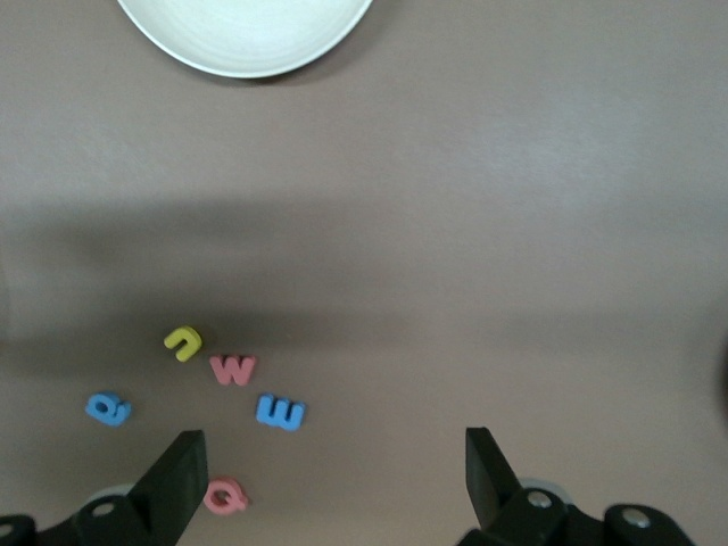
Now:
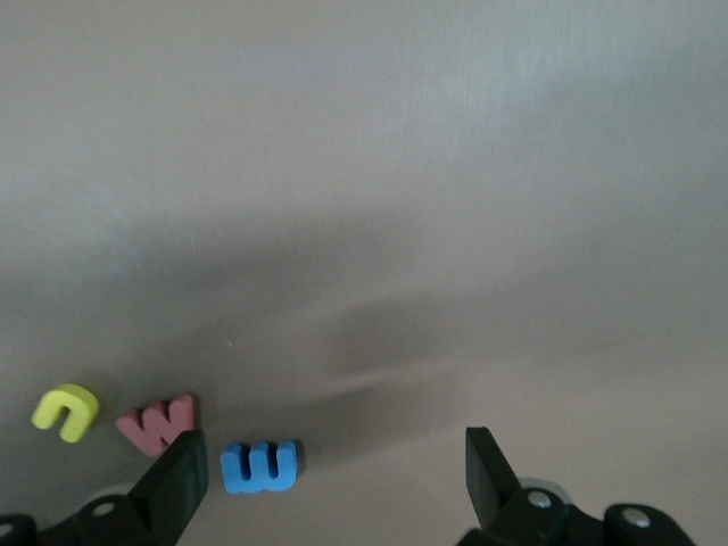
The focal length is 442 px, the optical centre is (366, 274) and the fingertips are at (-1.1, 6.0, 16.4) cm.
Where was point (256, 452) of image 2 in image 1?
[281, 402]
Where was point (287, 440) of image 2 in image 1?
[301, 402]
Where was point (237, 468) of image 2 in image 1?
[268, 408]
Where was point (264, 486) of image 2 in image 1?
[280, 424]
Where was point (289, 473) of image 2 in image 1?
[296, 421]
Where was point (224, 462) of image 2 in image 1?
[261, 402]
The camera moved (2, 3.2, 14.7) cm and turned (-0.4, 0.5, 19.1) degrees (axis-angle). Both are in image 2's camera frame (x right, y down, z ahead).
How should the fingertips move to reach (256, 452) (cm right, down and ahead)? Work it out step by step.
Same point in image 1: (281, 402)
Lens distortion: small
Without the rotation = (281, 402) rotated by (0.4, -0.5, -19.1) degrees = (323, 420)
Disparity in x = 323 - 256 = 67 px
Pixels from centre = 323 - 366 = -43 px
Depth = (focal length × move right - pixels from centre × move ahead) / disparity = (442 × 2 - (-43) × 14.7) / 67 = (884 - (-632.1)) / 67 = 1516.1 / 67 = 22.6 cm
Right of the camera = (x - centre x) × depth / focal length = (256 - 366) × 22.6 / 442 = -5.6 cm
Down from the camera = (y - centre y) × depth / focal length = (452 - 274) × 22.6 / 442 = 9.1 cm
From the fingertips = (right, down, depth) - fingertips = (-5.6, 9.1, 22.6) - (-1.1, 6.0, 16.4) = (-4.5, 3.1, 6.2) cm
Would closing now pinch that exact spot? no
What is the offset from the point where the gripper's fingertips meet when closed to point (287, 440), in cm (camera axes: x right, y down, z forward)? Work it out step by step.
Same point in image 1: (301, 402)
Lens distortion: small
Without the rotation = (301, 402) rotated by (0.4, -0.5, -19.1) degrees = (342, 414)
Disparity in x = 342 - 287 = 55 px
Pixels from centre = 342 - 366 = -24 px
Depth = (focal length × move right - pixels from centre × move ahead) / disparity = (442 × 2 - (-24) × 14.7) / 55 = (884 - (-352.8)) / 55 = 1236.8 / 55 = 22.5 cm
Right of the camera = (x - centre x) × depth / focal length = (287 - 366) × 22.5 / 442 = -4.0 cm
Down from the camera = (y - centre y) × depth / focal length = (440 - 274) × 22.5 / 442 = 8.5 cm
From the fingertips = (right, down, depth) - fingertips = (-4.0, 8.5, 22.5) - (-1.1, 6.0, 16.4) = (-2.9, 2.5, 6.1) cm
Would closing now pinch that exact spot? no
